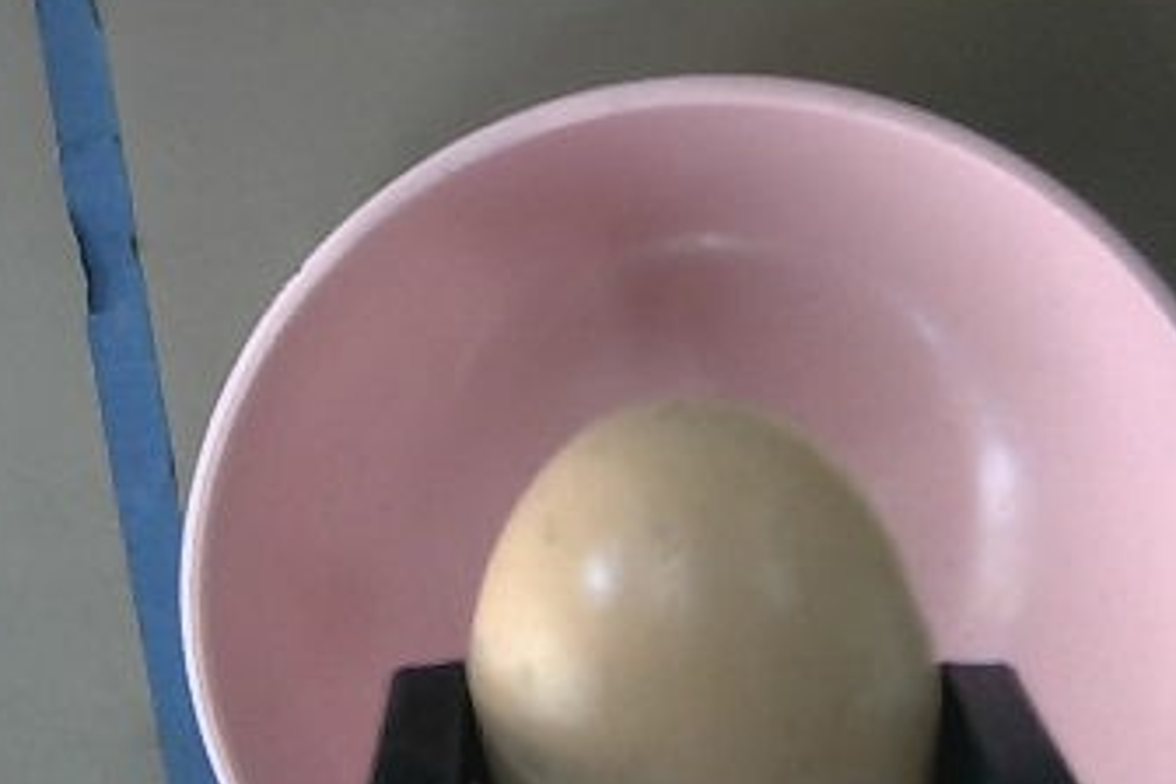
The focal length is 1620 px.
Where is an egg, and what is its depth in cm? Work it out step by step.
Position in the image: (701, 684)
Endpoints: (477, 708), (936, 708)
Size in pixels = 936 - 477 = 459 px
Actual size: about 4.1 cm
Distance from the camera = focal length * actual size / size in pixels = 1620 * 4.1 / 459 = 14.5 cm
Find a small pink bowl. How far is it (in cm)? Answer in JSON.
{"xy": [813, 253], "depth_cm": 23.1}
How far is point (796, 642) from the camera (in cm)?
13.7
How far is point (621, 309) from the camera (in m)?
0.236
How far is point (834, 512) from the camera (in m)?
0.146
